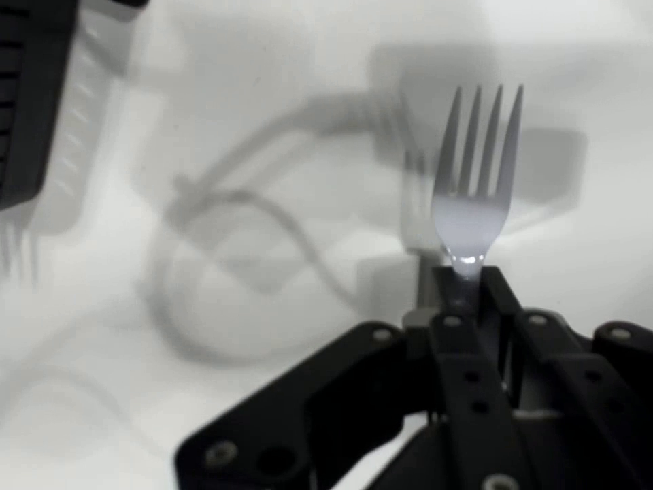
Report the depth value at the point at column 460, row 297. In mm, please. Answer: The depth is 144mm.
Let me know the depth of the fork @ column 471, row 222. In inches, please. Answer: It's about 7.0in away.
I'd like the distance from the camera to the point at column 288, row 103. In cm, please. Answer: Depth: 19.0cm.
